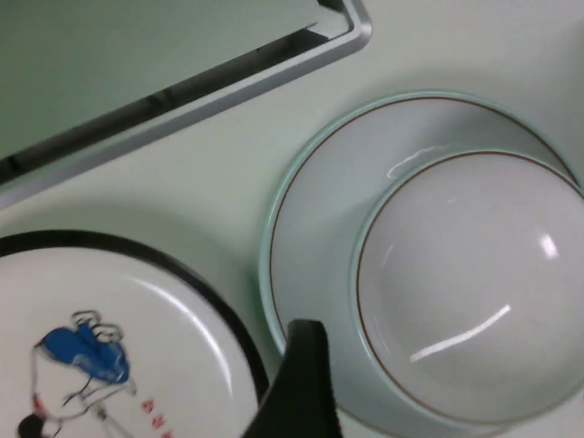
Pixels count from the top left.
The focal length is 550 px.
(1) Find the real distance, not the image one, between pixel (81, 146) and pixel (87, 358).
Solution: Approx. 102 millimetres
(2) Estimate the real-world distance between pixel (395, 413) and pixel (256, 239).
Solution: Approx. 110 millimetres
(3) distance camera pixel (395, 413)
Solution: Approx. 274 millimetres
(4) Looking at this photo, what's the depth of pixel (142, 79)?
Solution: Approx. 270 millimetres
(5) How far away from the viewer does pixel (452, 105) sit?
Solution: Approx. 287 millimetres
